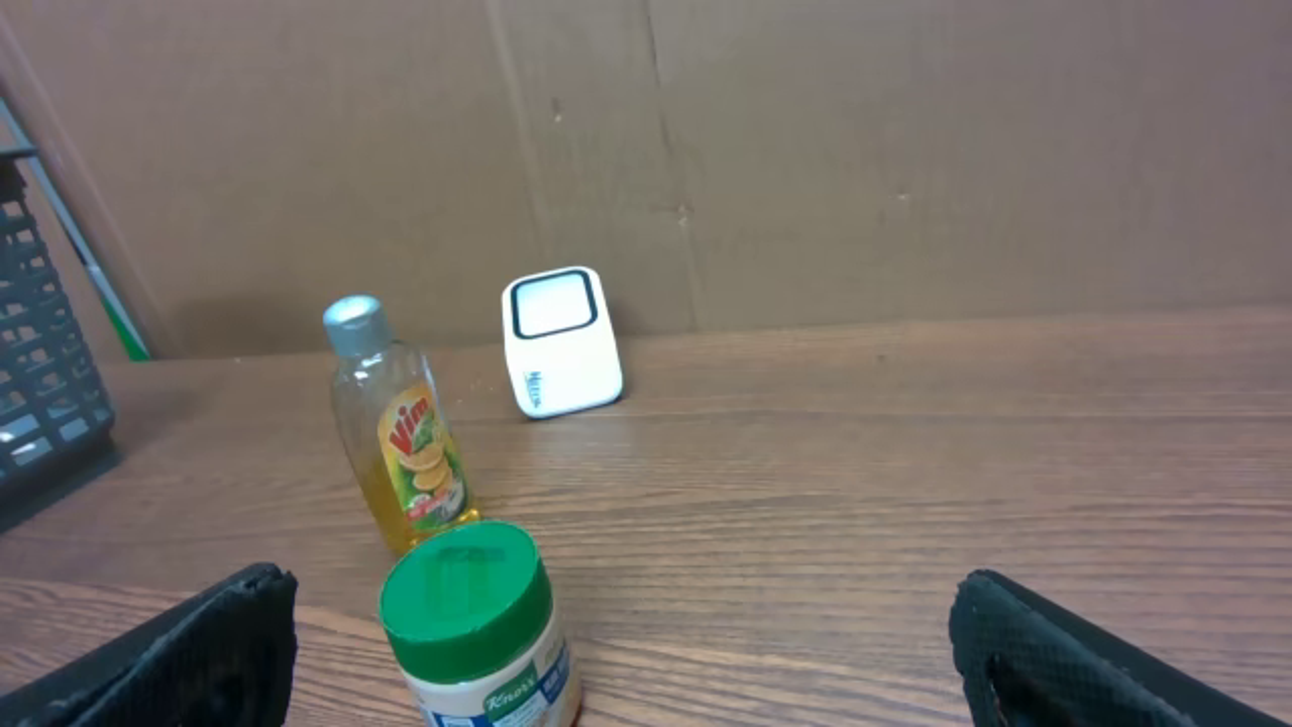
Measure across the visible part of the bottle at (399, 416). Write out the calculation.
True size ≈ 5.5 cm
Edges: (342, 436), (436, 404)
Apparent size = √((436 − 342)² + (436 − 404)²) = 99 px
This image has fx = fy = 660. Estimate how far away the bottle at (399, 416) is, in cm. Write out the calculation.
Depth = focal length × true size / apparent size = 660 × 5.5 / 99 = 36.7 cm
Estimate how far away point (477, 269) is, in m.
0.701
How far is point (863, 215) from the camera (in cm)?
55.9
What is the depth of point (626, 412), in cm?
53.2
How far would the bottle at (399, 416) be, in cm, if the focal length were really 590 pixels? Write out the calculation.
Depth = focal length × true size / apparent size = 590 × 5.5 / 99 = 32.8 cm
